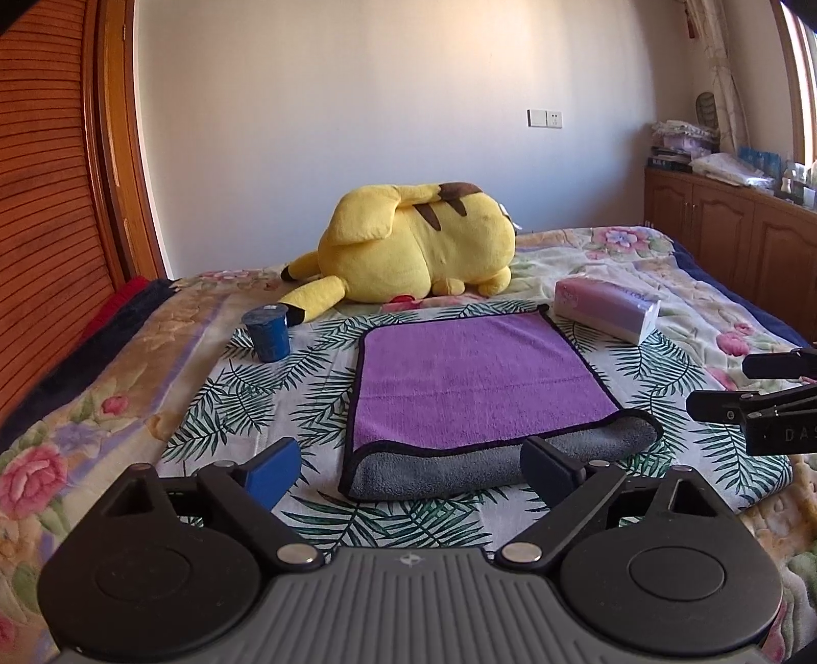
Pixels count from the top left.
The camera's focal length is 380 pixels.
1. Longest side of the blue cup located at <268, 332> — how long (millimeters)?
83 millimetres
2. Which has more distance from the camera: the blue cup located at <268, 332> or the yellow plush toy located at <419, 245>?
The yellow plush toy
